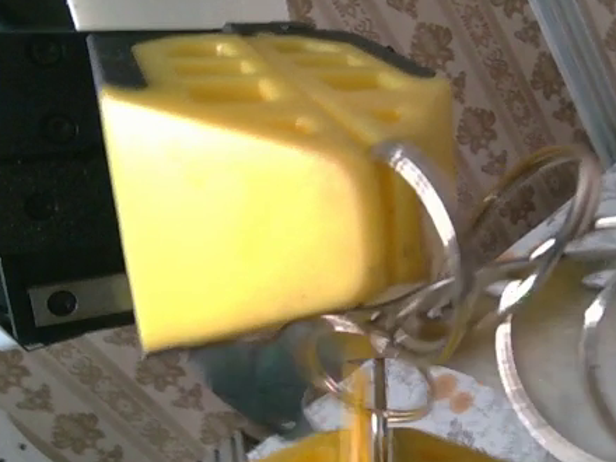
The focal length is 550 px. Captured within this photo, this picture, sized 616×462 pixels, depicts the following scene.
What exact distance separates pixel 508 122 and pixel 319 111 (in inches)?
31.30

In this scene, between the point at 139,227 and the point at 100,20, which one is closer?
the point at 139,227

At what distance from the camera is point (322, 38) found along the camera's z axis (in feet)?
0.358

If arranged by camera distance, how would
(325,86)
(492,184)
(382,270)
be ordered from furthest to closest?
(492,184) → (325,86) → (382,270)

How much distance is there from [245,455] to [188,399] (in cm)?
11.5

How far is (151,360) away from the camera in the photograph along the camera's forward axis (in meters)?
0.773

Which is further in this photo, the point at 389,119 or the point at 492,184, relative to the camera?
the point at 492,184

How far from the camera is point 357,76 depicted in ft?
0.275

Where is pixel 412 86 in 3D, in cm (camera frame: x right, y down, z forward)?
(1.5, -2.1, 8.0)

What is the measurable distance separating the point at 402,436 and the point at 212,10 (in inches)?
4.13

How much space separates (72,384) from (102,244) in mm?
722

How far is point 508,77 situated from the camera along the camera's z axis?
0.772 m

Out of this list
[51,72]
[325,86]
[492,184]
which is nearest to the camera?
[325,86]

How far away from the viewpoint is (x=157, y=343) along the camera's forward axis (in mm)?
71

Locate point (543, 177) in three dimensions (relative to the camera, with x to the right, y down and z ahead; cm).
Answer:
(36.9, -8.5, 82.5)

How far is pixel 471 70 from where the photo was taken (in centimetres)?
75.9

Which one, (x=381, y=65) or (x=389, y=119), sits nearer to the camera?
(x=389, y=119)

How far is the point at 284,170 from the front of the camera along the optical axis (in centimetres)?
5.7

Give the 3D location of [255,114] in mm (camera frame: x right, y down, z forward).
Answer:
(-6, -14, 66)

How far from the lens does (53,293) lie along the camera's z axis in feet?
0.414

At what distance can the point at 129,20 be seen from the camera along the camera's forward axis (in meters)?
0.128

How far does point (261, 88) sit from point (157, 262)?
2.8 centimetres
